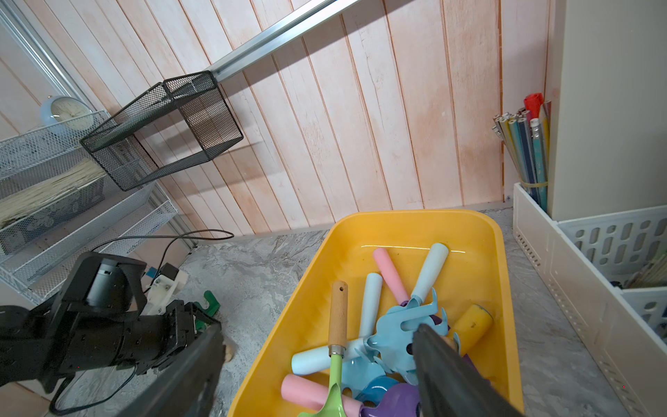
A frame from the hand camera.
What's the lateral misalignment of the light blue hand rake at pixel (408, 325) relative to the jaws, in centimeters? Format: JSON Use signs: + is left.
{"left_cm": -10.8}

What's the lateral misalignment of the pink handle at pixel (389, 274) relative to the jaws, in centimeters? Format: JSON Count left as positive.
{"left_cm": -10.6}

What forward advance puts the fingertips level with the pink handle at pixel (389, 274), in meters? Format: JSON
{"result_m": 0.218}

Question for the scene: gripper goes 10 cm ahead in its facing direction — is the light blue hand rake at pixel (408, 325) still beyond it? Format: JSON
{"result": true}

